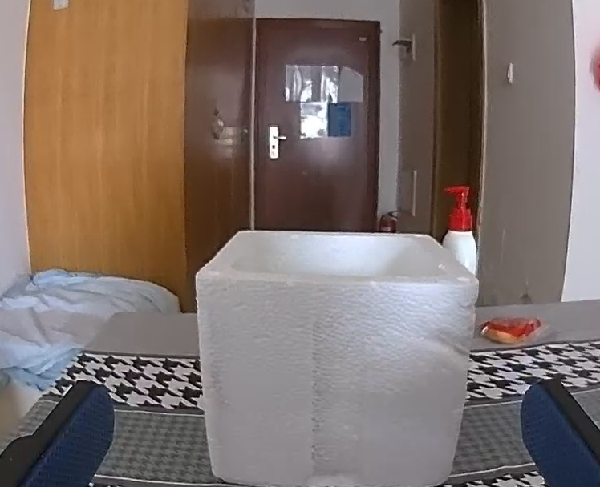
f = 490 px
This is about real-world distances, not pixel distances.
**Question:** dist the spot at pixel (71, 174) to the spot at pixel (482, 136)? Roughly is fine.
**Answer:** 181 cm

**Question:** Depth reading at the spot at pixel (345, 81)? Roughly is fine.
**Answer:** 389 cm

**Question:** Could you estimate how far the spot at pixel (322, 150) is from the camera? Roughly is fine.
**Answer:** 400 cm

**Question:** What's the camera's distance to the spot at pixel (203, 427)? Roughly is fine.
**Answer:** 41 cm

